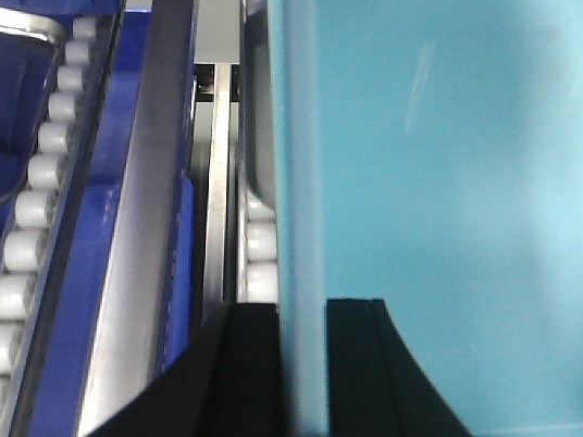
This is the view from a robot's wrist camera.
| the steel rail seen at x=146, y=215 distance to camera | 36 cm |
| distance between the steel rail seen at x=146, y=215 and the spot at x=314, y=15 | 19 cm |
| more remote of the spot at x=344, y=295 and the spot at x=312, y=245 | the spot at x=344, y=295 |
| the spot at x=363, y=434 depth from viewpoint | 7 cm |
| estimated depth of the spot at x=244, y=294 | 40 cm |
| the spot at x=314, y=15 depth value | 24 cm |
| the spot at x=537, y=432 depth estimate | 20 cm |
